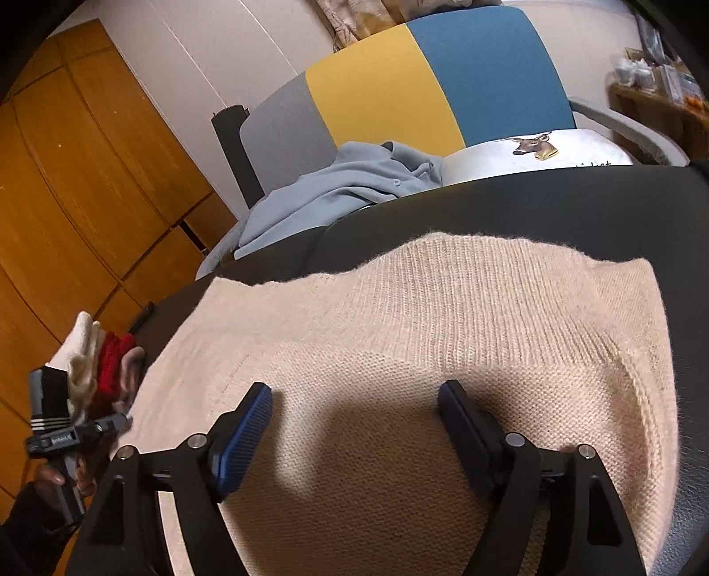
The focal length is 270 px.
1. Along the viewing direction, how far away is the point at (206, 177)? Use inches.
~50.2 inches
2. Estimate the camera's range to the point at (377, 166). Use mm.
~637 millimeters
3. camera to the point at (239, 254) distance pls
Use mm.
~764 millimeters
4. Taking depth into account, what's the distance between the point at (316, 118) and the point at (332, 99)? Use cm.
~8.8 centimeters
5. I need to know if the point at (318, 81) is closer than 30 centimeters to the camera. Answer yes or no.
No
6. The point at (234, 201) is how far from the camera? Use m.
~1.382 meters
